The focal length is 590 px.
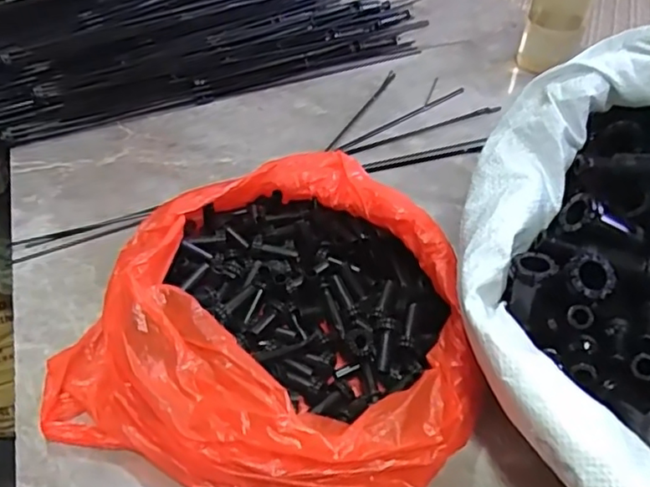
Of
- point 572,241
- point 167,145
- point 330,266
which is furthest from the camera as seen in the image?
point 167,145

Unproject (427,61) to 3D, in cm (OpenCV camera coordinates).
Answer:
(13.8, -24.9, 80.8)

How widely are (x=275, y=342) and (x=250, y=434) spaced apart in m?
0.114

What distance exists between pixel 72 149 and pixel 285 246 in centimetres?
29.4

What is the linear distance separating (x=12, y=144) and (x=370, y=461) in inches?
20.57

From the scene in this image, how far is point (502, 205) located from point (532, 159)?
0.152 feet

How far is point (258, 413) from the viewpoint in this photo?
12.65 inches

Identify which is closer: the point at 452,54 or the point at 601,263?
the point at 601,263

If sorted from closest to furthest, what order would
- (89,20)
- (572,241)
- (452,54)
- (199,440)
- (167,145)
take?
(199,440)
(572,241)
(167,145)
(89,20)
(452,54)

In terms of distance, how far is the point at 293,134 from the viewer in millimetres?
659

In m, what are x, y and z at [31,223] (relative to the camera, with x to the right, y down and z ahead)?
(-0.274, -0.019, 0.536)

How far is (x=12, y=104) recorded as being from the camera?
2.073 ft

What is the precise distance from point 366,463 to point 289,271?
179mm

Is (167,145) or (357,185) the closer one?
(357,185)

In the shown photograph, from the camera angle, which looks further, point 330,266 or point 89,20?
point 89,20

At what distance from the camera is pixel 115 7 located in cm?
73.6

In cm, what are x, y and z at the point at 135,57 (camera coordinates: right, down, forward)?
(-23.1, -22.7, 69.8)

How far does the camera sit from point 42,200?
56.0 centimetres

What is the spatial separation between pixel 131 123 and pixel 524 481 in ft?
1.758

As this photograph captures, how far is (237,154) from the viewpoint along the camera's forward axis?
628 millimetres

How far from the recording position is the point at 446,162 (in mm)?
616

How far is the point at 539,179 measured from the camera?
1.266 feet

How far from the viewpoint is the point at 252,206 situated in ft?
1.738
